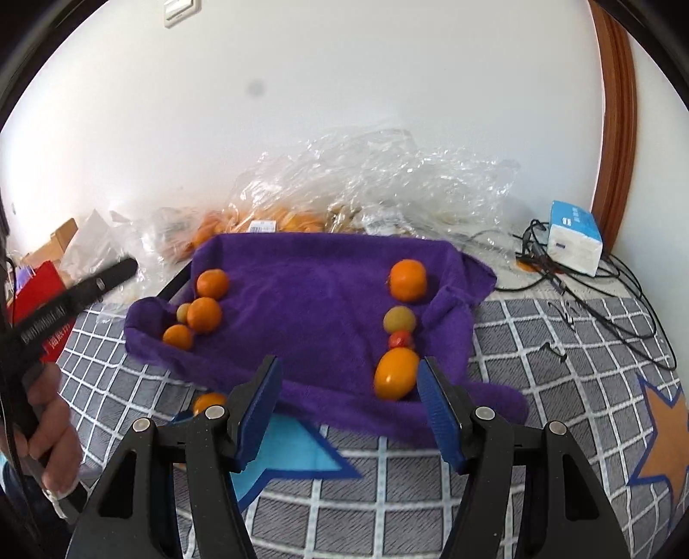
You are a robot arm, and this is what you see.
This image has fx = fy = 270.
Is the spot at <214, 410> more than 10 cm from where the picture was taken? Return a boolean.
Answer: false
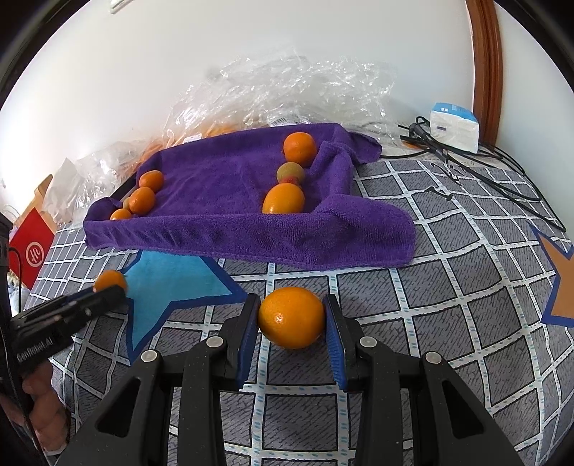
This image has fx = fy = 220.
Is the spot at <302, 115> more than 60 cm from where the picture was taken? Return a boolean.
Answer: false
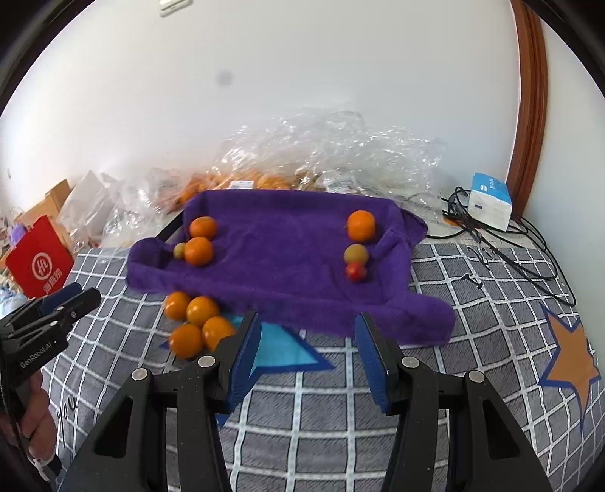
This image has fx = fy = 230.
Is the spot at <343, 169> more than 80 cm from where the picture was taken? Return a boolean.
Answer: false
